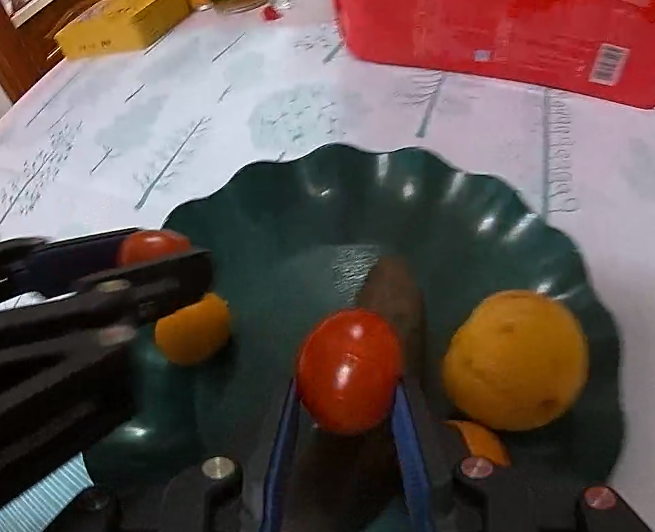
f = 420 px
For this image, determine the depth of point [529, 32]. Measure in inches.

9.2 inches.

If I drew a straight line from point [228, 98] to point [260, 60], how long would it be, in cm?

The distance is about 6.1 centimeters.

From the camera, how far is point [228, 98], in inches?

12.3 inches, roughly.

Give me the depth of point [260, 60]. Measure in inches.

That's 13.4 inches.

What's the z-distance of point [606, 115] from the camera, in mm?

I'd estimate 253 millimeters.

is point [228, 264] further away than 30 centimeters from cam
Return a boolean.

false

